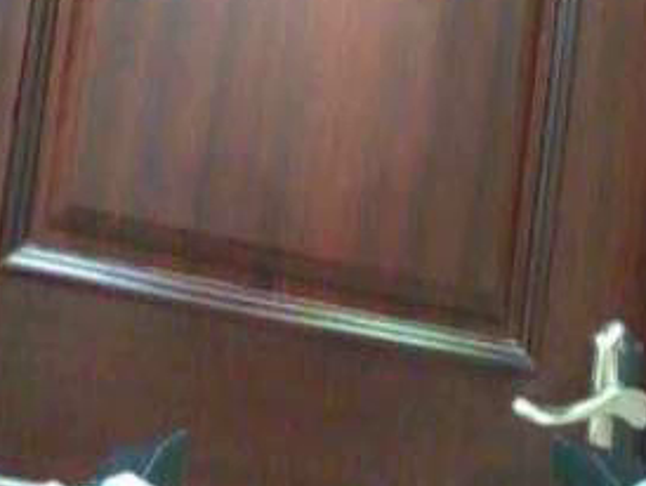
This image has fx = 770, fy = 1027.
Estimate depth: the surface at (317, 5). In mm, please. The camera is 623 millimetres from the surface at (317, 5).
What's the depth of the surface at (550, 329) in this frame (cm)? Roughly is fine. Its depth is about 64 centimetres.
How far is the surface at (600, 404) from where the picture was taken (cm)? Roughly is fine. Looks like 60 centimetres.
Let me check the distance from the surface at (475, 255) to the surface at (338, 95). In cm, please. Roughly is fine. 15 centimetres or so.
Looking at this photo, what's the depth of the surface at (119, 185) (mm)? Somewhere near 605 millimetres.
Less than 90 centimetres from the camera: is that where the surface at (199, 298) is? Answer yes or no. yes
